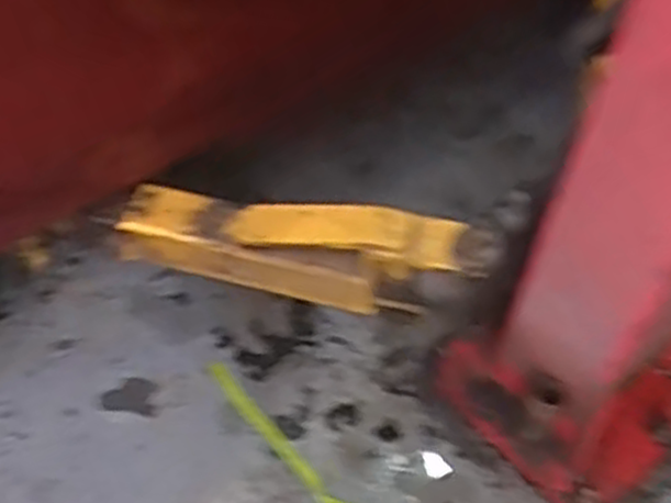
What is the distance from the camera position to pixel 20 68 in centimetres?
117.3

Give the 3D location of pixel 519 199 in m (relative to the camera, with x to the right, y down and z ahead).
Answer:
(0.270, -0.076, 1.270)

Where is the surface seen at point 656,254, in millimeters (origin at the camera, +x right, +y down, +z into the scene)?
(384, 3, 1042)

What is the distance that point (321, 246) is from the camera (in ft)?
4.387

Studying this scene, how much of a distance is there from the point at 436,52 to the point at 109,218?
75.3 centimetres

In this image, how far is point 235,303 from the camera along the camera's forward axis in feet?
5.120

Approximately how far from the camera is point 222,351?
59.50 inches

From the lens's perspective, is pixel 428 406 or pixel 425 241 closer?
pixel 425 241

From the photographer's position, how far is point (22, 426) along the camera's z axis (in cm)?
141.5

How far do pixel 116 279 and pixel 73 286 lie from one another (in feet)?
0.261

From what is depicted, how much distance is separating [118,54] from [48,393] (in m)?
0.586

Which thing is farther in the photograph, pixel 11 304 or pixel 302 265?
pixel 11 304

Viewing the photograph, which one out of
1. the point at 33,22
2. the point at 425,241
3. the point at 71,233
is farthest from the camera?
the point at 71,233

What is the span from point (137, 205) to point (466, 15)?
75.8cm

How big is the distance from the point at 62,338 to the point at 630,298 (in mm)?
941

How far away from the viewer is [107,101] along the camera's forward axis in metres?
1.285

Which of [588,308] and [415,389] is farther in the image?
[415,389]

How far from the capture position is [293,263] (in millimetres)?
1350

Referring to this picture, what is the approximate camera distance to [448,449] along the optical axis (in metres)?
1.427

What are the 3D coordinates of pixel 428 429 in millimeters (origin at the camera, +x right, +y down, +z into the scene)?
(156, 298, 1445)

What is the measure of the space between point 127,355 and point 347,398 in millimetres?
390

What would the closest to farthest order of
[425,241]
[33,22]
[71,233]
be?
[33,22] < [425,241] < [71,233]

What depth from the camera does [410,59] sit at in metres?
1.752
